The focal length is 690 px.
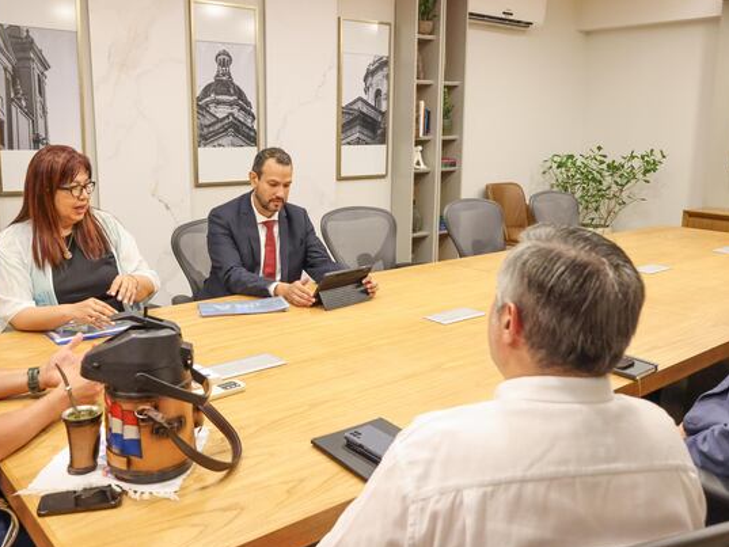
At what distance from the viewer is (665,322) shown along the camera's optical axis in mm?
2448

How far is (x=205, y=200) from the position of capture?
4886 mm

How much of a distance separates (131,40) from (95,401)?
11.4 ft

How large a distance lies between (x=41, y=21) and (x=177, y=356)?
11.9 feet

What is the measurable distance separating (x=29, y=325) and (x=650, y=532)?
192cm

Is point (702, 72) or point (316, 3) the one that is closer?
point (316, 3)

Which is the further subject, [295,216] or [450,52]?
[450,52]

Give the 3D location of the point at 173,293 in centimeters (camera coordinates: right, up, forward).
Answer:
(-136, -14, 486)

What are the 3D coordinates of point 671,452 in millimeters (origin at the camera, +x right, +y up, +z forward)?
(399, -233, 905)

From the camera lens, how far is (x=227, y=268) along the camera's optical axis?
2860 millimetres

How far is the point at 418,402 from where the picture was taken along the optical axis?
1.67 metres

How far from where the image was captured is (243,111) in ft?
16.1

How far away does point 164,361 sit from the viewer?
1.19m

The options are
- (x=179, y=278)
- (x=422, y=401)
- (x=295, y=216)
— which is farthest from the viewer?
(x=179, y=278)

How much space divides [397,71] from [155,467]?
4.99 meters

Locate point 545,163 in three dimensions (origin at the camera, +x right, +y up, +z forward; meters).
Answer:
(1.87, 1.14, 7.12)

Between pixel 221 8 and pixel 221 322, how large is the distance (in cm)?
314

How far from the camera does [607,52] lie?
7040 mm

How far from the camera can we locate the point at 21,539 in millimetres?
1441

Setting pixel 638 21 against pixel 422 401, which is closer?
pixel 422 401

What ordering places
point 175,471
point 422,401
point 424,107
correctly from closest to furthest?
1. point 175,471
2. point 422,401
3. point 424,107

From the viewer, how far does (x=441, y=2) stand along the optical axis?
5.62 m

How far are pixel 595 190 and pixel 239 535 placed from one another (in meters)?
6.27
